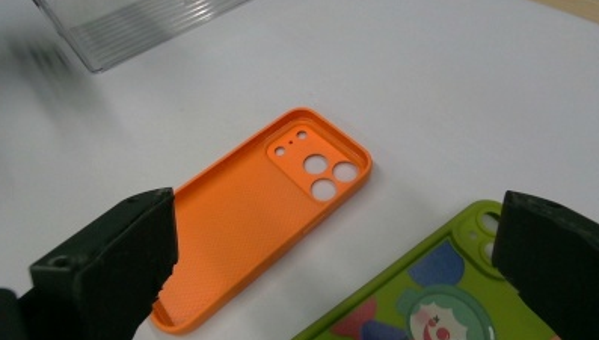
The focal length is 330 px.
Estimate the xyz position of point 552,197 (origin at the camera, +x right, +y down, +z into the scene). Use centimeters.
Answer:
(14.9, 1.6, 19.0)

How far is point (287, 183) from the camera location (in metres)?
0.211

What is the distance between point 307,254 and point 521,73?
8.49 inches

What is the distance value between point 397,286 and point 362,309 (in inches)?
0.84

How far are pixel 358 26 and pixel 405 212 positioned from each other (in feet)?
0.633

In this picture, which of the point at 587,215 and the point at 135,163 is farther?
the point at 135,163

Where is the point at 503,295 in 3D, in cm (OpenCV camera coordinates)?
(10.1, 6.2, 15.9)

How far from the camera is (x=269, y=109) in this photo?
0.254 meters

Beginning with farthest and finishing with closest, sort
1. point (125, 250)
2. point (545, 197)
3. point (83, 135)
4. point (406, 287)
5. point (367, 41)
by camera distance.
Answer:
1. point (367, 41)
2. point (83, 135)
3. point (545, 197)
4. point (406, 287)
5. point (125, 250)

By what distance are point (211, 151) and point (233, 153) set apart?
0.024 meters

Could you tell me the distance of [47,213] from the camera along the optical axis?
0.219 m

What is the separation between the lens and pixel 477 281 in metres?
0.164

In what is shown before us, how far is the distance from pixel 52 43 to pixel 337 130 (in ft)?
1.066

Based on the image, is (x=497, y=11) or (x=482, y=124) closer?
(x=482, y=124)

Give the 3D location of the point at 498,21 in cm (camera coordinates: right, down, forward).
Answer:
(17.6, -13.0, 28.7)

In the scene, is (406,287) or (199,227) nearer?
(406,287)

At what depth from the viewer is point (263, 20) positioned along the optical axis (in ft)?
1.067

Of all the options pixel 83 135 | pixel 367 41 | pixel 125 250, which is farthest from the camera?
pixel 367 41

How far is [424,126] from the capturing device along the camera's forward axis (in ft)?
0.753

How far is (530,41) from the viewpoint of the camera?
26.9 centimetres

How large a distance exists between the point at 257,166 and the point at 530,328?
0.562ft

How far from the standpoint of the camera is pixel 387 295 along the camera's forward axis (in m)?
0.165

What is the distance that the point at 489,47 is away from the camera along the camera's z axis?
0.270 metres
